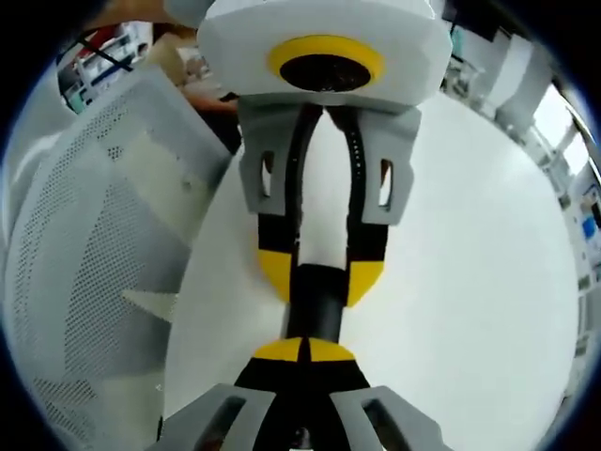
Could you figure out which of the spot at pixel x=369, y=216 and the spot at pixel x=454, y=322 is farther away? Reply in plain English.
I think the spot at pixel x=454, y=322.
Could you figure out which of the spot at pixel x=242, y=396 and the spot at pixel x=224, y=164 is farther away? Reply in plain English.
I think the spot at pixel x=224, y=164.
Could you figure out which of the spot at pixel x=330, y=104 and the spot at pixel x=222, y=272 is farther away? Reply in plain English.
I think the spot at pixel x=222, y=272.
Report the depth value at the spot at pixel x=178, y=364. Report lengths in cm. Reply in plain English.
I'd estimate 12.2 cm.
